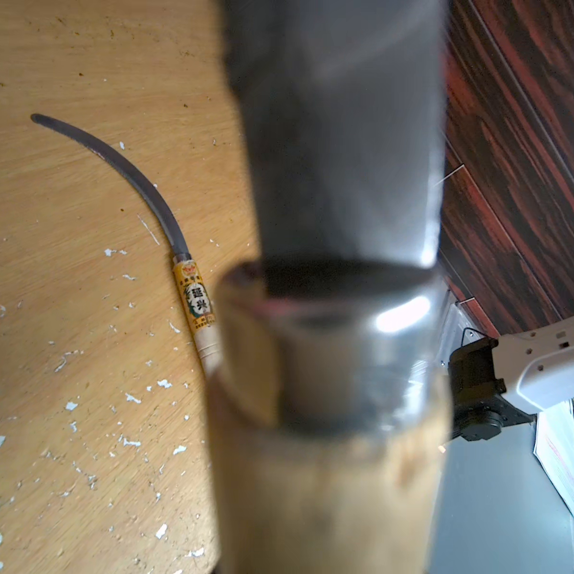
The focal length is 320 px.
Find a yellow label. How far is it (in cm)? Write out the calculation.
Position in the image: (196, 300)
Edges: (183, 261), (203, 327)
Size in pixels = sqrt((203 - 183)^2 + (327 - 261)^2) = 69 px
Physical size ≈ 6.0 cm
Depth = focal length * physical size / size in pixels = 320 * 6.0 / 69 = 27.8 cm
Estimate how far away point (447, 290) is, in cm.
64.8
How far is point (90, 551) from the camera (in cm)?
20.1
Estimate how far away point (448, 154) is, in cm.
53.9
